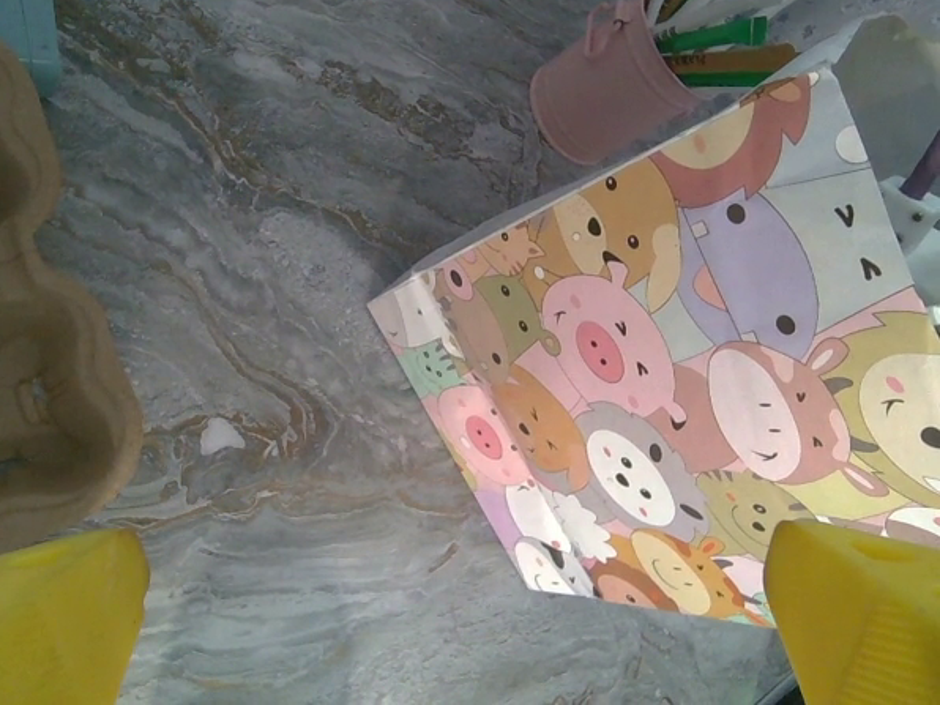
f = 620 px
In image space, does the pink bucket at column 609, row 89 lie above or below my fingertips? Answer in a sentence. The pink bucket at column 609, row 89 appears above the fingertips in the photo.
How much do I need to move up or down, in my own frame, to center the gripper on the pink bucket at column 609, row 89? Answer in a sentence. The TCP, moving up or down in the tool frame to center on the pink bucket at column 609, row 89, needs to go 3.5 cm up.
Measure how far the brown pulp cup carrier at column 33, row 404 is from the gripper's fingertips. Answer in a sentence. The brown pulp cup carrier at column 33, row 404 lies roughly 24.7 cm from the fingertips.
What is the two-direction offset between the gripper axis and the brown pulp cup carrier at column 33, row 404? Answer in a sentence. The alignment correction needed for the brown pulp cup carrier at column 33, row 404 in the gripper's frame is 17.9 cm left and 7.2 cm down.
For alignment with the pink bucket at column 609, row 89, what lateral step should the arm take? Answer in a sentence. Centering the tool tip on the pink bucket at column 609, row 89 calls for a sideways translation of 11.4 cm right.
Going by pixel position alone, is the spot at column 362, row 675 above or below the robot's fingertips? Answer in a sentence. The spot at column 362, row 675 appears below the robot's fingertips in the picture.
